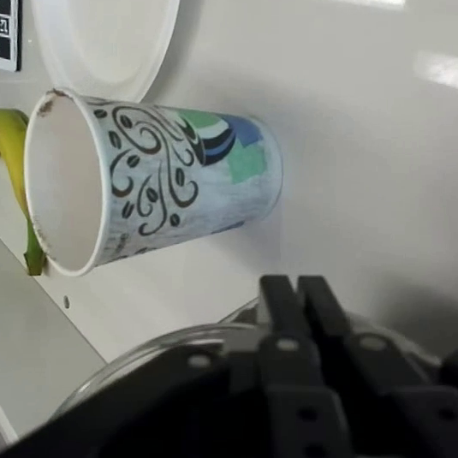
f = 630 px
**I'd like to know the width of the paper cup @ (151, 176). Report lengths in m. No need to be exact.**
0.07 m

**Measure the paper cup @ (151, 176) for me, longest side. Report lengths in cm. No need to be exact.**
13 cm

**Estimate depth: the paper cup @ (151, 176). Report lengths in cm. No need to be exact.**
27 cm

